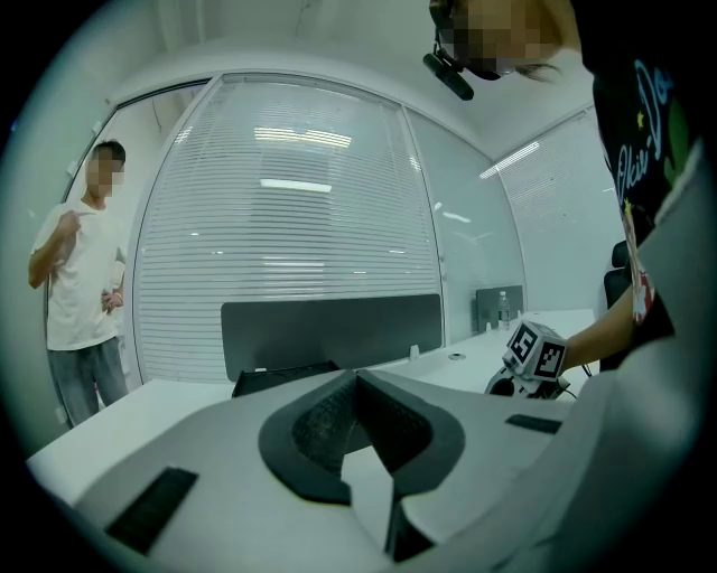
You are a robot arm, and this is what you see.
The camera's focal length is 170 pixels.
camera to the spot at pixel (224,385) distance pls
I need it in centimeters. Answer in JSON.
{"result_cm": 38.4}
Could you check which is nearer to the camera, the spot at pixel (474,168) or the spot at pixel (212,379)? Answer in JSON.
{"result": "spot at pixel (212,379)"}
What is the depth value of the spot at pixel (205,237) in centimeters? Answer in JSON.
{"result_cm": 42.9}
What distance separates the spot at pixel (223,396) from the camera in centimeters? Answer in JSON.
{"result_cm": 33.0}
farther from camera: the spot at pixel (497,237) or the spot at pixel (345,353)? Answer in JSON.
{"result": "spot at pixel (497,237)"}
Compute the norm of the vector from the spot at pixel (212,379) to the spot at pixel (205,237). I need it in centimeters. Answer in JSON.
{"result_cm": 44.9}
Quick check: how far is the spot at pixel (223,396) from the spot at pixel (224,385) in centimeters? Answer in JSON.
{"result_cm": 6.8}
